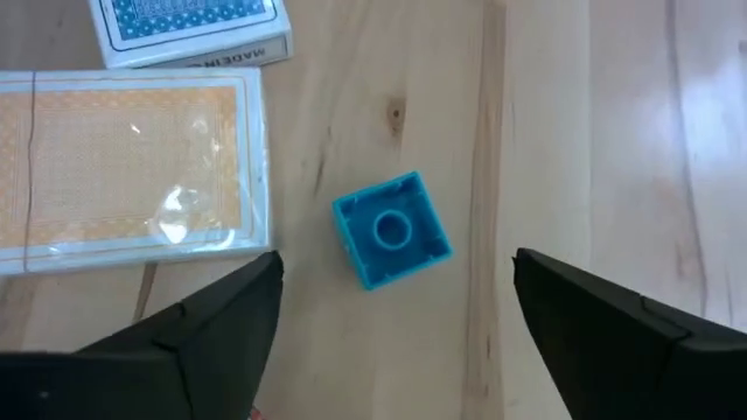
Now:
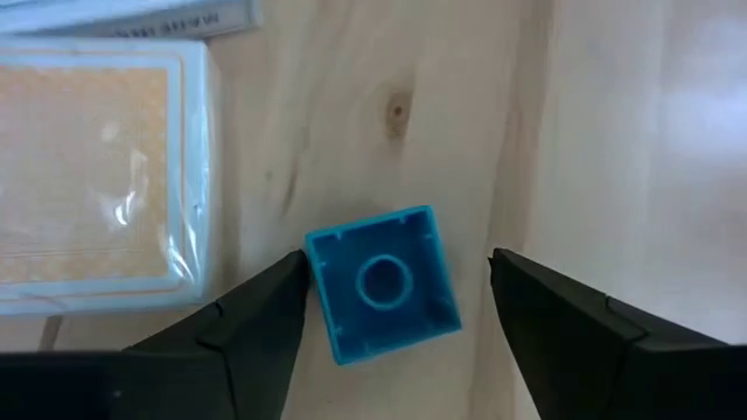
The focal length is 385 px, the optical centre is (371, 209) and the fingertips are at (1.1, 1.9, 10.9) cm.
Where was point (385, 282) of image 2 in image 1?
[393, 230]
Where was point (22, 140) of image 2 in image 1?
[135, 138]
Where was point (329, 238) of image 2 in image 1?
[350, 202]
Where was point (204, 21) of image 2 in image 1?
[254, 54]
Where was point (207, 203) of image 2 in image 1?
[266, 176]
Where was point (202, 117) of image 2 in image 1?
[260, 118]
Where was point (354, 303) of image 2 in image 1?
[372, 247]
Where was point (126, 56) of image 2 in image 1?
[207, 79]
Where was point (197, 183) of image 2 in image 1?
[259, 163]
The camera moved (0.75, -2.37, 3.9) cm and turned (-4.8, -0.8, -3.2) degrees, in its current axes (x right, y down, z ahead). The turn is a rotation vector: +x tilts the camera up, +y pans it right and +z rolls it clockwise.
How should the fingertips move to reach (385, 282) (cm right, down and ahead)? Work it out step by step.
Same point in image 1: (393, 230)
Lens distortion: small
Without the rotation = (393, 230) rotated by (4.8, 0.8, 3.2) degrees = (398, 199)
Disparity in y = 199 - 282 = -83 px
Pixels from centre = 199 - 209 = -10 px
Depth = (focal length · move down - pixels from centre · move ahead) / disparity = (385 · (-2.37) - (-10) · 3.9) / (-83) = (-912.45 - (-39)) / (-83) = -873.45 / (-83) = 10.5 cm
Right of the camera = (x - centre x) · depth / focal length = (385 - 371) · 10.5 / 385 = 0.4 cm
Down from the camera = (y - centre y) · depth / focal length = (282 - 209) · 10.5 / 385 = 2.0 cm
From the fingertips = (right, down, depth) - fingertips = (0.4, 2.0, 10.5) - (1.1, 1.9, 10.9) = (-0.7, 0.1, -0.4) cm
Would the fingertips close on that exact spot? yes
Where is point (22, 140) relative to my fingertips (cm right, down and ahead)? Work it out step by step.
Same point in image 1: (135, 138)
Lens distortion: small
Without the rotation = (135, 138) rotated by (4.8, 0.8, 3.2) degrees = (143, 92)
Disparity in x = 143 - 22 = 121 px
Pixels from centre = 143 - 371 = -228 px
Depth = (focal length · move right - pixels from centre · move ahead) / disparity = (385 · 0.75 - (-228) · 3.9) / 121 = (288.75 - (-889.2)) / 121 = 1177.95 / 121 = 9.7 cm
Right of the camera ≈ -9.0 cm
Down from the camera ≈ -1.8 cm
From the fingertips = (right, down, depth) - fingertips = (-9.0, -1.8, 9.7) - (1.1, 1.9, 10.9) = (-10.1, -3.7, -1.2) cm
Would the fingertips close on that exact spot? no
